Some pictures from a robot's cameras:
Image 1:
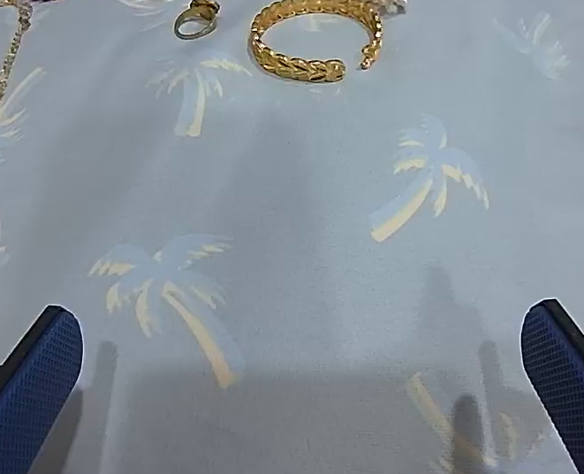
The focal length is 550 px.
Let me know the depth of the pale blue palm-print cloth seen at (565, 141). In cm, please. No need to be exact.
19
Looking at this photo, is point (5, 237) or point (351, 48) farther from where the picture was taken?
point (351, 48)
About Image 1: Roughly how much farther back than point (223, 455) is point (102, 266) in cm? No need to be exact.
3
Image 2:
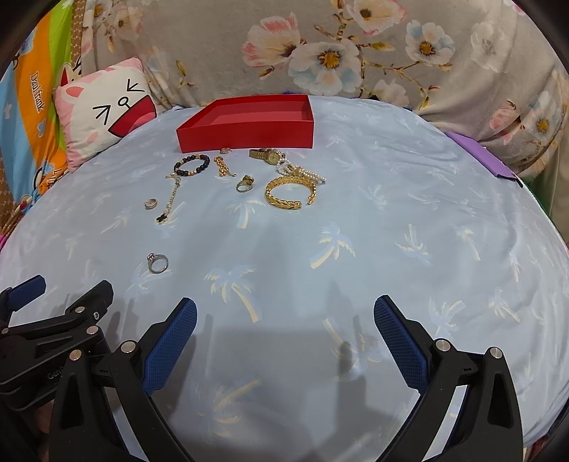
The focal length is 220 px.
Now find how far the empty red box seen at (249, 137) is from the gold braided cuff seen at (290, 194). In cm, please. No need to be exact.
16
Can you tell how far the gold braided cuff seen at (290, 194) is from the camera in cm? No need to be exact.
25
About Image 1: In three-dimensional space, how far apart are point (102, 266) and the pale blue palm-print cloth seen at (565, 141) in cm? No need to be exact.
17
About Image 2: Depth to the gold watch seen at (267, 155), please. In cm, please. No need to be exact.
31
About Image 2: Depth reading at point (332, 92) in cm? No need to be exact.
58
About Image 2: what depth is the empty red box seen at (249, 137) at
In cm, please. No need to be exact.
34
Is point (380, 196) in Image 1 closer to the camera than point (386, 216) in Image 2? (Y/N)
Y
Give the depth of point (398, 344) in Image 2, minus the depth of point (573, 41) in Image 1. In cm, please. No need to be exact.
-15
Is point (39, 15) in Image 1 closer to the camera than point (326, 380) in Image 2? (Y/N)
N
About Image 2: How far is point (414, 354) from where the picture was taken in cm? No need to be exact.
6
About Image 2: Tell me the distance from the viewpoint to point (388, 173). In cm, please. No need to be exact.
29
